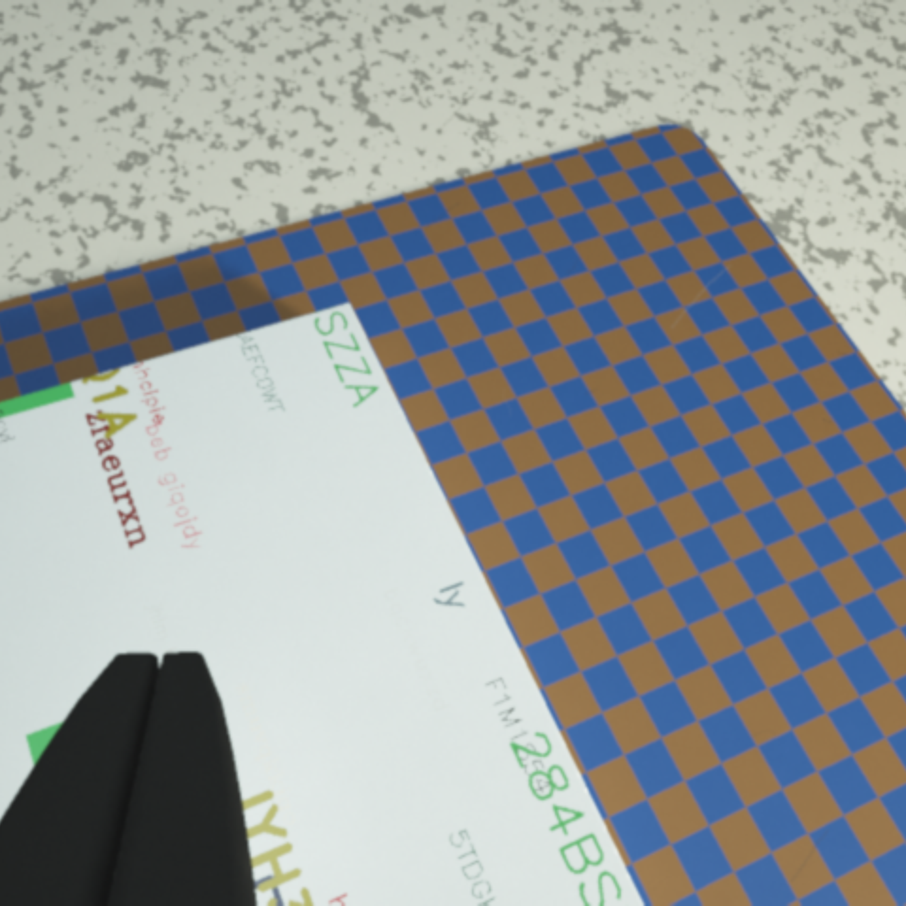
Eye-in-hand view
Query: Moving forward 2.3 inches along where it's aimed, does the hand stay short of the box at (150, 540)?
Result: Yes
Query: The box is on the left or the right of the end effector?
Result: Left
Query: Tell me the sideways distance I'd have to cover to line up with the point at (19, 748).
Result: Left by 2.0 inches
Query: Do I correct left or right to get aligned with the point at (586, 370)?
Result: Right
